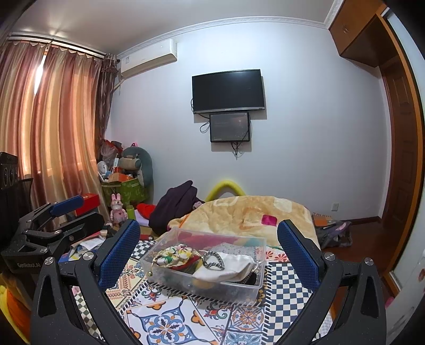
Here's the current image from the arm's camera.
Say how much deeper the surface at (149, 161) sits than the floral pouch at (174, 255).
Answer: 1.57 meters, approximately.
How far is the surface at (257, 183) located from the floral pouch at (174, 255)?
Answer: Best guess: 1.48 meters.
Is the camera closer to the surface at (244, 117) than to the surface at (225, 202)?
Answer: no
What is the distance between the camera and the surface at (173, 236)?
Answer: 0.44 meters or so.
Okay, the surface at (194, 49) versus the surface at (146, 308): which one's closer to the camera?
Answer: That's the surface at (146, 308).
